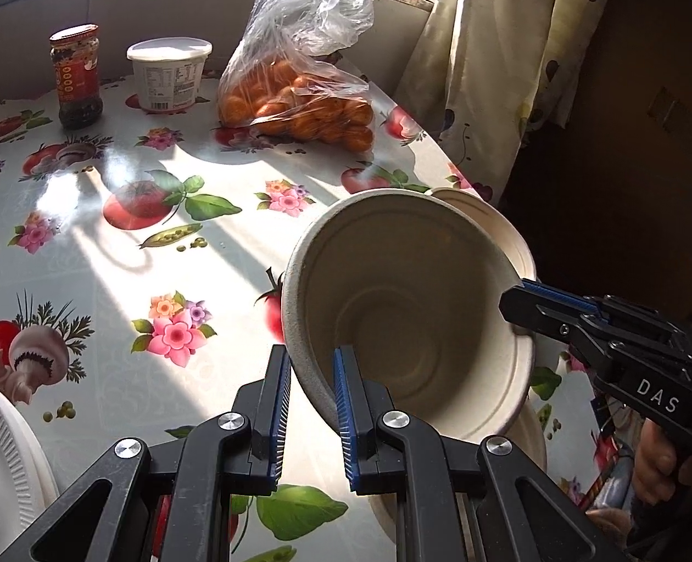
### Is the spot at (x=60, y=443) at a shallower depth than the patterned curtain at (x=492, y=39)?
Yes

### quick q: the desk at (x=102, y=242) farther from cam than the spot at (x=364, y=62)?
No

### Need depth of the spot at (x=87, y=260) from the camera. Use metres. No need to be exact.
Approximately 0.21m

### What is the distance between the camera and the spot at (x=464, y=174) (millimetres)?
Approximately 565mm

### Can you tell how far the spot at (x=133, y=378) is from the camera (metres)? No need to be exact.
Approximately 0.18m

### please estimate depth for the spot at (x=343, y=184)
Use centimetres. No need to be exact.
Approximately 36cm

